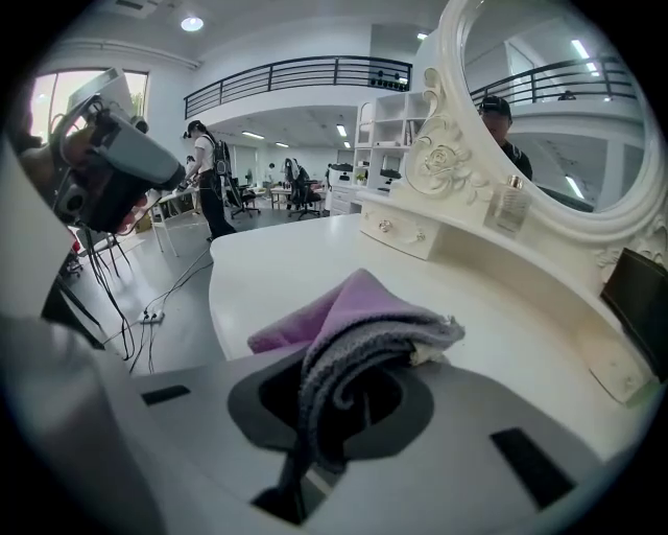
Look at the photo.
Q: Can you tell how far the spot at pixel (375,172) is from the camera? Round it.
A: 184 centimetres
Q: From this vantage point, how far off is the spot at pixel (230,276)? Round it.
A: 19 centimetres
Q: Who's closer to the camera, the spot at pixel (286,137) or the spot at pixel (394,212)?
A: the spot at pixel (394,212)
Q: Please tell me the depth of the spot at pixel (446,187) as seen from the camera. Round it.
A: 27 centimetres
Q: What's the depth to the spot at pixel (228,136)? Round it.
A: 343 centimetres
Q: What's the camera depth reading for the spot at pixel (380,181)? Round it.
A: 196 centimetres
